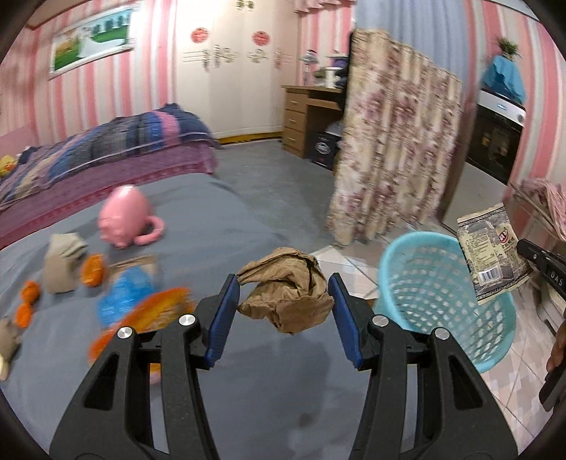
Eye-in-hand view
[request] Does the spot at column 273, row 337 sit beyond the 40 cm mark from the camera? True or false?
[reply] False.
[request] I'm wondering how far the spot at column 121, row 128 is from the spot at column 190, row 156.
[reply] Approximately 54.8 cm.
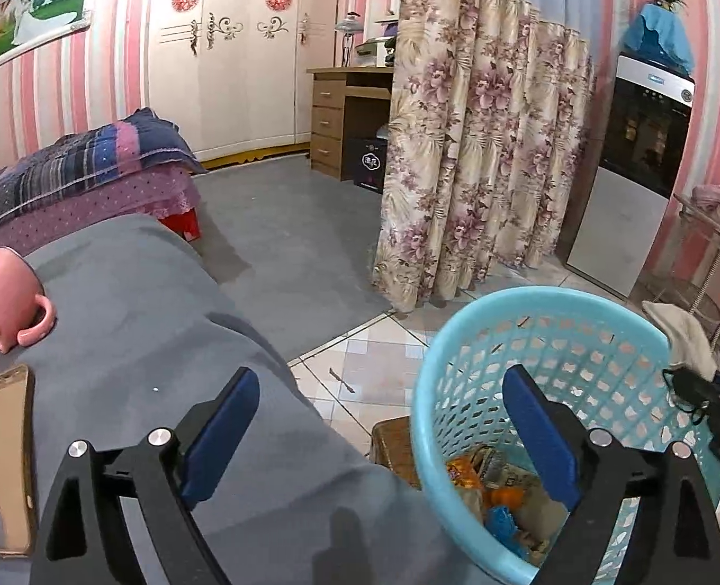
[request] Does the spot at column 241, row 63 sit beyond the 400 cm mark from the camera? True or false?
[reply] False.
[request] I'm wondering how far the spot at column 337, row 235 is from the spot at column 339, row 133.
[reply] Approximately 86.4 cm.
